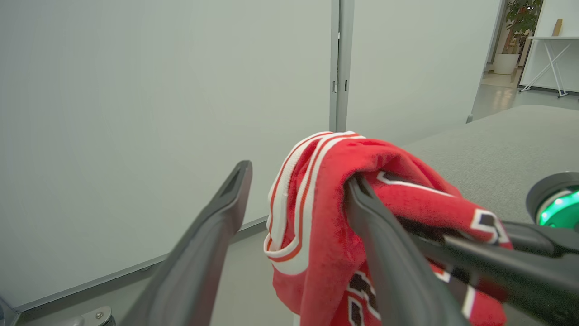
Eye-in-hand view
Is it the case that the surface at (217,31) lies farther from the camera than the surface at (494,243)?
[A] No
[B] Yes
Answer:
B
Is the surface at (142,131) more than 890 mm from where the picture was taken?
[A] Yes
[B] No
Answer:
B
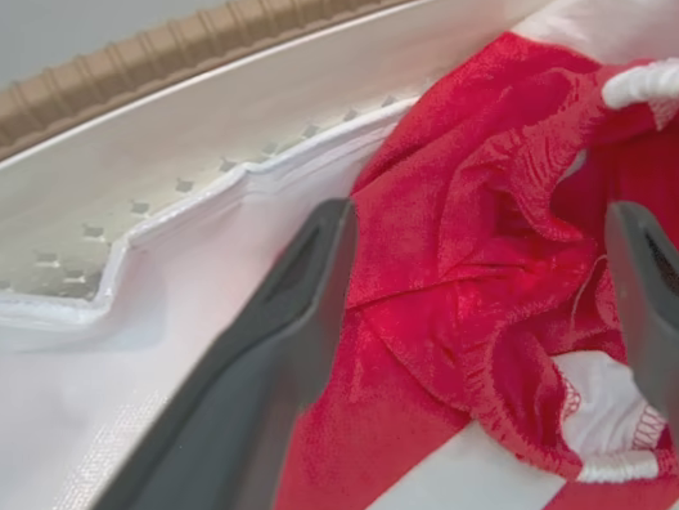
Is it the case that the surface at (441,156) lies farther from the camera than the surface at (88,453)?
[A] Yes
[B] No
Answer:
B
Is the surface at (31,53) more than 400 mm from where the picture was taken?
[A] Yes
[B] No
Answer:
B
